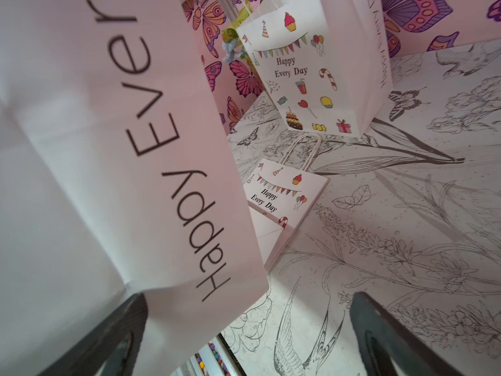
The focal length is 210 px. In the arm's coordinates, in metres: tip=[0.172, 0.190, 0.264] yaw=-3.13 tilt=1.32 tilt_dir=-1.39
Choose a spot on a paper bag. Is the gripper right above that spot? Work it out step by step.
Paper bag: pixel (46, 156)
Where the gripper would land: below the image
Error right in the image: about -0.025 m
Error up in the image: about 0.023 m
Image right, in the arm's axes = (cos(yaw), sin(yaw)) = (cos(-3.13), sin(-3.13)) = (-1.000, -0.012)
Image up, in the arm's axes = (-sin(yaw), cos(yaw)) = (0.012, -1.000)
Move = error right * image right + error up * image up = -0.025 * (-1.000, -0.012) + 0.023 * (0.012, -1.000) = (0.025, -0.023) m
New position = tip + move = (0.172, 0.190) + (0.025, -0.023) = (0.197, 0.167) m
Length of the move = sqrt(0.025^2 + (-0.023)^2) = 0.034 m
Lined up (within 0.02 m)? 0.034 >= 0.02, so no
